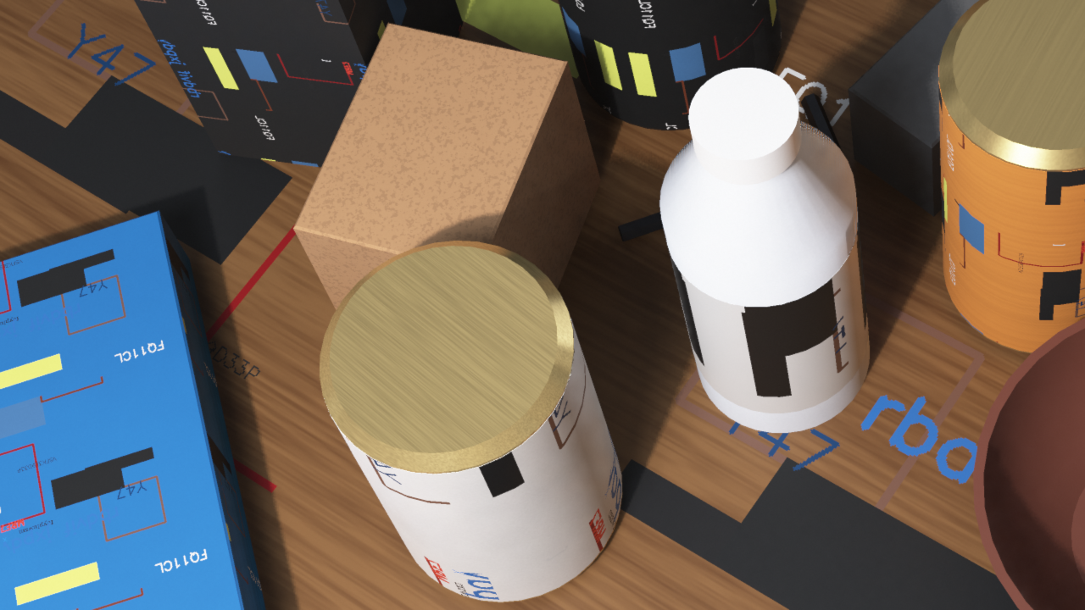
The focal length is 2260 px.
Estimate how far from the lens the bottle located at x=767, y=256 is. I need it in millimetres. No need to be exact. Reply in plain English. Looks like 638 mm.
What's the range from the camera to the box located at x=451, y=159? I need it in millimetres. No need to be exact. Reply in plain English. About 712 mm.
How far away does the point at x=418, y=529 sit from the point where this was shot? I need it in millimetres. No need to be exact. Reply in plain English. It's about 675 mm away.
Depth check: is the can located at x=474, y=418 in front of the point at x=619, y=2 from the camera's point of view? Yes
